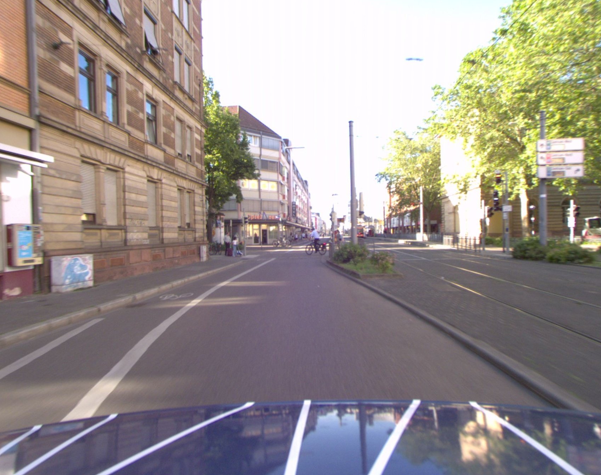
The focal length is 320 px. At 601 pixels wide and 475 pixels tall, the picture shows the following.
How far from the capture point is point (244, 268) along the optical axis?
54.4 feet

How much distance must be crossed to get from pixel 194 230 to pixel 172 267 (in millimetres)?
3695

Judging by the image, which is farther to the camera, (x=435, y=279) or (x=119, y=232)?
(x=119, y=232)

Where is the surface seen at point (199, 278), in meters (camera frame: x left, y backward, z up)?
(4.00, -12.93, -1.62)

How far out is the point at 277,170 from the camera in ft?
160

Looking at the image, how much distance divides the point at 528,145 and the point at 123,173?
89.6 ft

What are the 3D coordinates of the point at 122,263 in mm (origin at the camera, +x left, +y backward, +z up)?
(6712, -12363, -975)

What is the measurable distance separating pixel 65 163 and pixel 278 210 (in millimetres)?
39432

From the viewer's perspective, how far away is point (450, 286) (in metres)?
8.19

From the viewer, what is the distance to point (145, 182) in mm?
13866

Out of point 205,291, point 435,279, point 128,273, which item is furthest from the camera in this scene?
point 128,273

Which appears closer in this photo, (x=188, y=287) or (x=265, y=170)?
(x=188, y=287)

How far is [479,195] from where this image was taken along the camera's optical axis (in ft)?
118

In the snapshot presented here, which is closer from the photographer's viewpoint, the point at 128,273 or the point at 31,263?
the point at 31,263

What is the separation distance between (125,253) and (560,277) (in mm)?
14508

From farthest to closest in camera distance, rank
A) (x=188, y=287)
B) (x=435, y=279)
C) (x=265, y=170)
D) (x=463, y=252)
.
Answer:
1. (x=265, y=170)
2. (x=463, y=252)
3. (x=188, y=287)
4. (x=435, y=279)

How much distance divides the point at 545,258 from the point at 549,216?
27657 mm

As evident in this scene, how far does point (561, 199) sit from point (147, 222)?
41.1 metres

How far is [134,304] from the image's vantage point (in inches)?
340

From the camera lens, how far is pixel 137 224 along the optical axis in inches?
521

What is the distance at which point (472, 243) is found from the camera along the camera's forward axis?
20.5 metres

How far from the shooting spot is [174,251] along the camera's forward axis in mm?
16000

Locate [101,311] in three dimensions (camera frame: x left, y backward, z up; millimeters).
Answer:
(4554, -7494, -1696)
